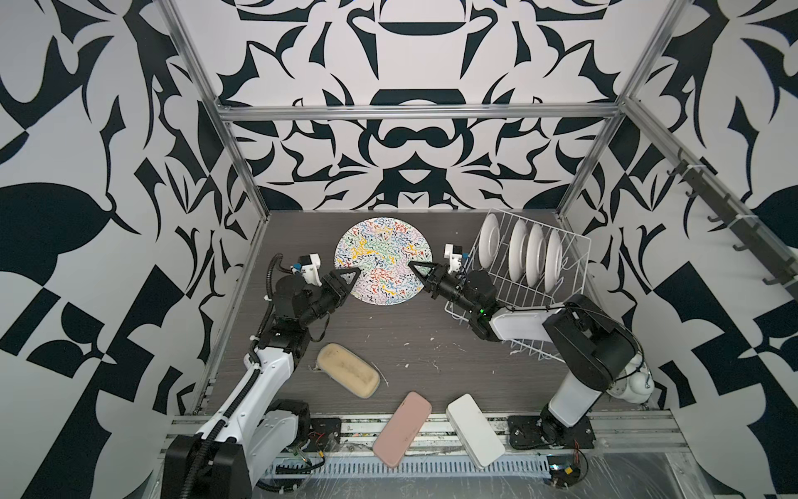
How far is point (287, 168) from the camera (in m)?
1.137
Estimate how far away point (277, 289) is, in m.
0.613
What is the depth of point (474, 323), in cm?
72.5
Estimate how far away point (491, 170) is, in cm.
115.8
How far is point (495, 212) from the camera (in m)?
1.102
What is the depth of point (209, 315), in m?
0.940
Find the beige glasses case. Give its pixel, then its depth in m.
(348, 369), 0.817 m
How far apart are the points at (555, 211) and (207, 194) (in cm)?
125.2
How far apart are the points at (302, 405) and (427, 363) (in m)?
0.347
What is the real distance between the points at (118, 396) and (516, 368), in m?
0.917
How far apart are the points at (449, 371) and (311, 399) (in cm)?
36.8
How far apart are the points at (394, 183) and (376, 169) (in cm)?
8.7
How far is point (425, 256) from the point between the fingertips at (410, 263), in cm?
4.5
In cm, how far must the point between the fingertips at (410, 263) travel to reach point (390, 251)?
6.4
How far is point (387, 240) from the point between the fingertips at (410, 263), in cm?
9.0
